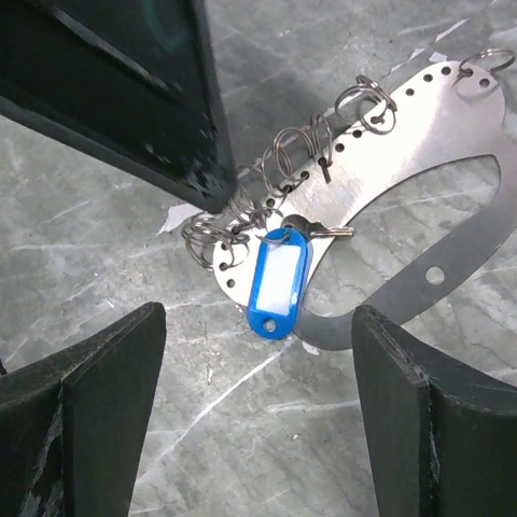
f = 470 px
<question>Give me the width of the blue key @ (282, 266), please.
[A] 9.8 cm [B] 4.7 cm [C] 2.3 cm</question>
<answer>[C] 2.3 cm</answer>
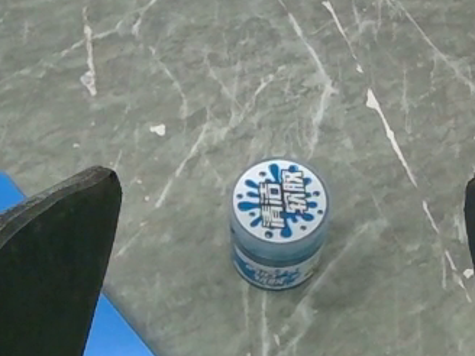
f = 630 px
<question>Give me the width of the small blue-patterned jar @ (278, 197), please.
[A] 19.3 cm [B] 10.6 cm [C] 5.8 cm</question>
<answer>[C] 5.8 cm</answer>
